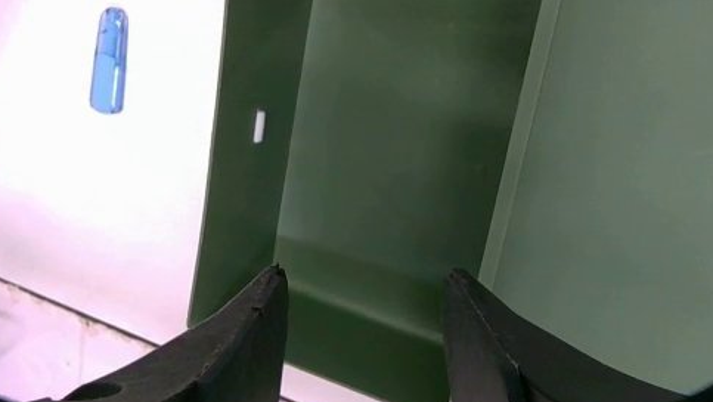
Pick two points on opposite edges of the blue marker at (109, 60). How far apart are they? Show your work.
True size ~ 8.6 cm
Edge pixels: (106, 112), (113, 6)
Size in pixels = sqrt((113 - 106)**2 + (112 - 6)**2) = 106 px
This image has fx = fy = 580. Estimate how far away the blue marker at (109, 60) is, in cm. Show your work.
Depth = focal length * true size / size in pixels = 580 * 8.6 / 106 = 47.1 cm
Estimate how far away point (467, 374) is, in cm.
11.2
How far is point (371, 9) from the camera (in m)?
0.265
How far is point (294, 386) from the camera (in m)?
0.502
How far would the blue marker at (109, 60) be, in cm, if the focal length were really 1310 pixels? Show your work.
Depth = focal length * true size / size in pixels = 1310 * 8.6 / 106 = 106.3 cm
